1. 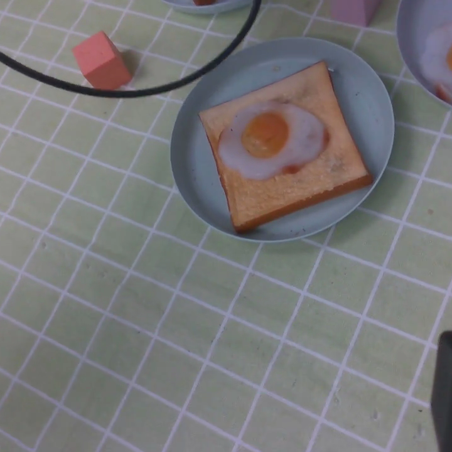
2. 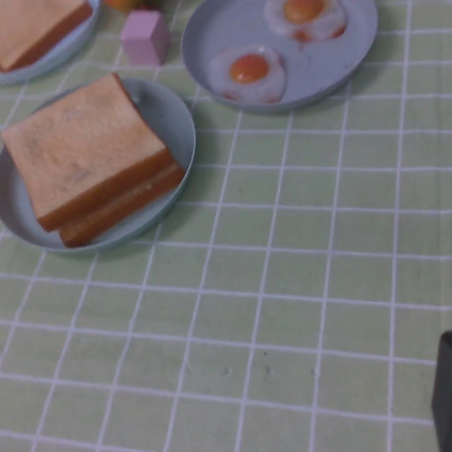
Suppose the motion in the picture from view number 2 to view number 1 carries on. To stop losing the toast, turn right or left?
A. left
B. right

B

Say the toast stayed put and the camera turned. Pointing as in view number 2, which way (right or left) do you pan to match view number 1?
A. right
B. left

B

